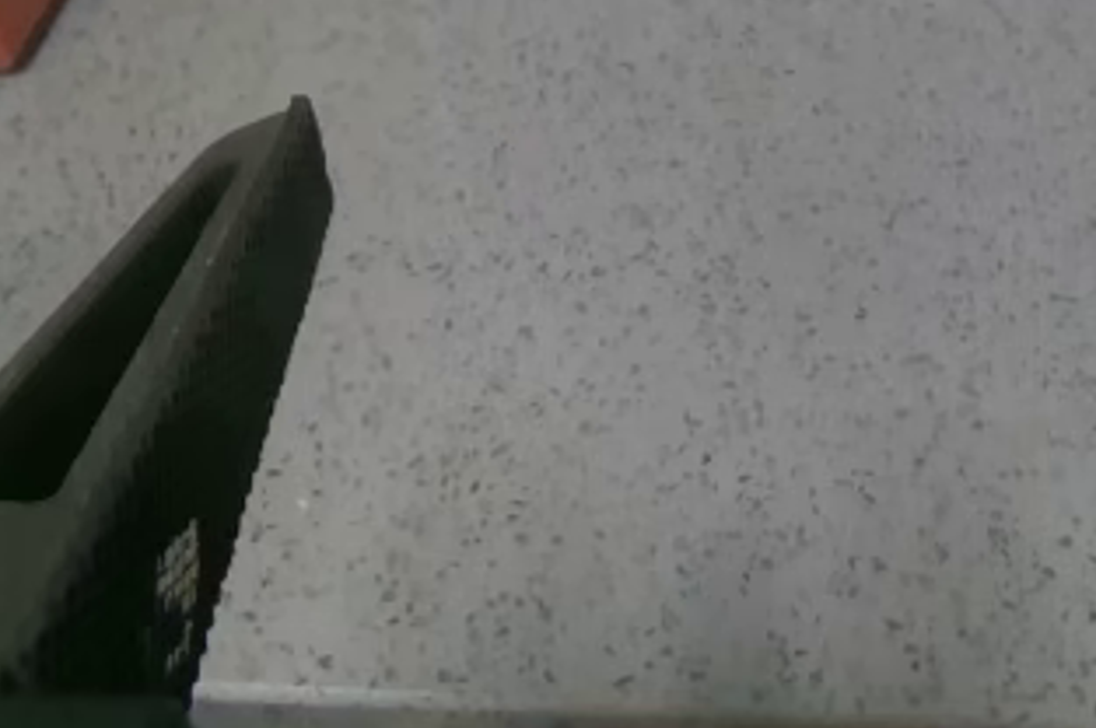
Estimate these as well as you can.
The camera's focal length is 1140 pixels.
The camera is 10.0 inches above the counter.
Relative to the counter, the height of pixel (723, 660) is 0.0 inches.
